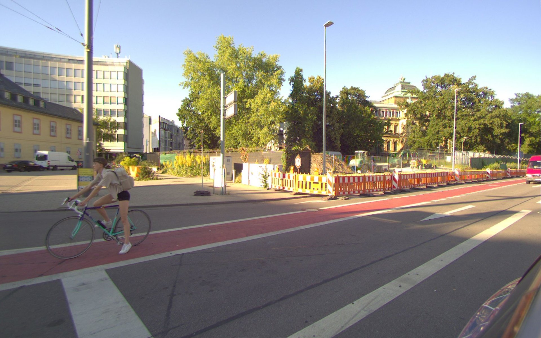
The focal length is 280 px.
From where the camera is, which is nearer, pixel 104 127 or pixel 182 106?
pixel 182 106

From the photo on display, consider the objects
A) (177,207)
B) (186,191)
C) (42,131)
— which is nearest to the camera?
(177,207)

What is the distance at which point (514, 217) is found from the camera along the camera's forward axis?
7.86 m

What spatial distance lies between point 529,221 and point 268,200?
8576 mm

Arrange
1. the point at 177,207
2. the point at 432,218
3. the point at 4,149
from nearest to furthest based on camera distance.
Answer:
the point at 432,218 → the point at 177,207 → the point at 4,149

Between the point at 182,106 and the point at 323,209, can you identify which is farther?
the point at 182,106

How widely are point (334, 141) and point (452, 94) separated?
33.6 m

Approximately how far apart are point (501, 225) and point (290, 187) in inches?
360

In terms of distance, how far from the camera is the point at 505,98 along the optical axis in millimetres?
60325

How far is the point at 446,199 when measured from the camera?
483 inches

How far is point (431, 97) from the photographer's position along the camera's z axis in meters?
69.8

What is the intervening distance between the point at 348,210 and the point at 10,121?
5162 centimetres

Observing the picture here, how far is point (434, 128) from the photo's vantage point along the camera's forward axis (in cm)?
6593

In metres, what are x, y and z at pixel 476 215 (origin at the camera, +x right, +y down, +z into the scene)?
(6.18, 1.42, 8.26)

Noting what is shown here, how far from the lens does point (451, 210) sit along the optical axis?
9.19m

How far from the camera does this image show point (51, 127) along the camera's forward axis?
48483 millimetres

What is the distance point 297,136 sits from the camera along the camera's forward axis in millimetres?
51414

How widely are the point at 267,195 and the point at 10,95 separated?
4922 cm

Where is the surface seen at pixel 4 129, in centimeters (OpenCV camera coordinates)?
(-3744, -496, 3988)

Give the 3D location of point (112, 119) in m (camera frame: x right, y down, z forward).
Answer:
(-36.47, -10.63, 65.89)

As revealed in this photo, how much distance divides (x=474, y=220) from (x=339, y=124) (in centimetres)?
4968

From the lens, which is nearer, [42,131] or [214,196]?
[214,196]

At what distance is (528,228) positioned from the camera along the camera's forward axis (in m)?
6.67
